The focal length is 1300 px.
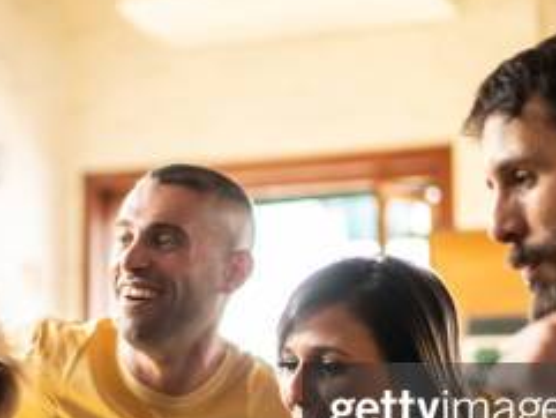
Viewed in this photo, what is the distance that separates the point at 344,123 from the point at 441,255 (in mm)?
1001

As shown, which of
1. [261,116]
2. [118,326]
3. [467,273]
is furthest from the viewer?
[261,116]

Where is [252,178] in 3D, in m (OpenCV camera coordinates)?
(-0.08, -0.09, 4.11)

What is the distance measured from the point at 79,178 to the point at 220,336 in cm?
127

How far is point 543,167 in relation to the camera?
47.7 inches

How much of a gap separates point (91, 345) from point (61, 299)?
160 centimetres

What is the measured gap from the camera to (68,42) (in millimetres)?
3191

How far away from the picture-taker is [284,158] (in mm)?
4001

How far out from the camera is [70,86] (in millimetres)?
3120

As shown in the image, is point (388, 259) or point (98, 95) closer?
point (388, 259)

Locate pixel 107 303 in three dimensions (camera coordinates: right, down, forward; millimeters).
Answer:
(-472, 261, 3559)

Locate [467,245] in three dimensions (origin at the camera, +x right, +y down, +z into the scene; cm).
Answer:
(42, 8, 294)

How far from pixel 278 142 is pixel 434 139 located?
0.45 m

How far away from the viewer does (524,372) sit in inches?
34.0

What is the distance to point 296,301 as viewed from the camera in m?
1.36

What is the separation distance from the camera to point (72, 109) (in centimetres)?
313

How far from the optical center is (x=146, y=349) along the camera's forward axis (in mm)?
1807

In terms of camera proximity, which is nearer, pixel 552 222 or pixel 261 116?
pixel 552 222

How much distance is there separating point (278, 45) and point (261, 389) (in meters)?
2.50

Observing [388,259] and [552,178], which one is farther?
[388,259]

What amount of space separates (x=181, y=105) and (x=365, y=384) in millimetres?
2406

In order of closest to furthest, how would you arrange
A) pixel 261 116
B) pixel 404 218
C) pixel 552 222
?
pixel 552 222 → pixel 404 218 → pixel 261 116

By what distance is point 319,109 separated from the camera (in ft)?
12.2
